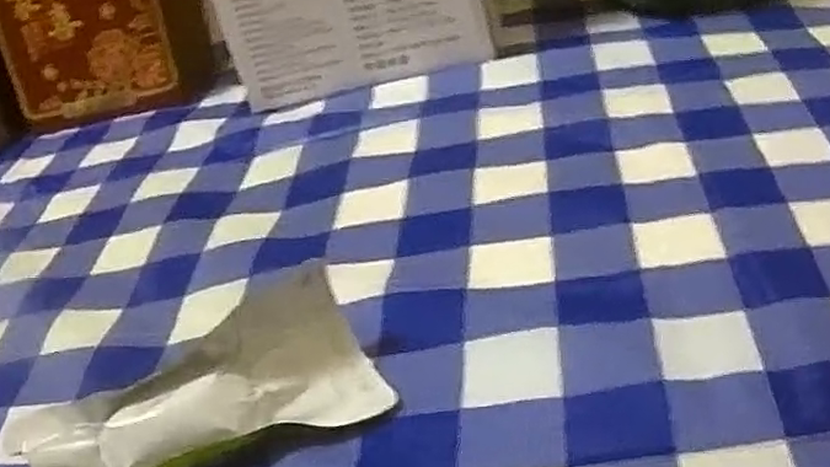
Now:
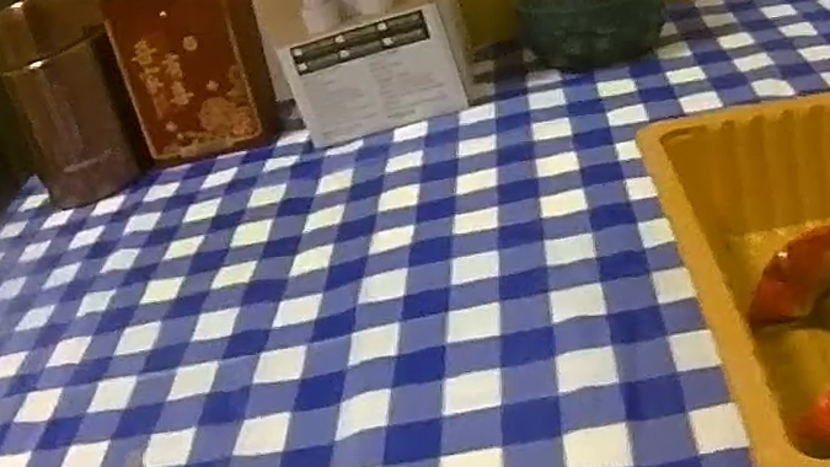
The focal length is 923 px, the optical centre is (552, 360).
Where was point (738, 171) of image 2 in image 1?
out of view
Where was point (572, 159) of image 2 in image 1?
[680, 154]
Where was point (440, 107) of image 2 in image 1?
[450, 54]
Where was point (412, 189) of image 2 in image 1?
[395, 189]
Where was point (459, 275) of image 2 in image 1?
[477, 383]
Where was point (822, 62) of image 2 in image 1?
out of view
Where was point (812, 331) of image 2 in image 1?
out of view
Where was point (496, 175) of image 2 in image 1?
[545, 173]
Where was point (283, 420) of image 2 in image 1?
out of view
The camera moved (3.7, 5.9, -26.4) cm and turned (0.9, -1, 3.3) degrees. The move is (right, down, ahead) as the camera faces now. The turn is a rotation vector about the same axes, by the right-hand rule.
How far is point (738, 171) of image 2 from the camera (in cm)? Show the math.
Same point in image 1: out of view, so can't triangulate
Estimated depth ≈ 47.6 cm
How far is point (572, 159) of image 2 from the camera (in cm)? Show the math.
Same point in image 1: (680, 154)
Lens distortion: small
Corrected for the turn = (680, 154) rotated by (-0.9, 1, -3.3) degrees = (684, 161)
Parallax in x = 684 - 572 = 112 px
Pixels from centre = 684 - 552 = 132 px
Depth = (focal length * move right - pixels from centre * move ahead) / parallax = (923 * 3.7 - 132 * (-26.4)) / 112 = (3415.1 - (-3484.8)) / 112 = 6899.9 / 112 = 61.6 cm
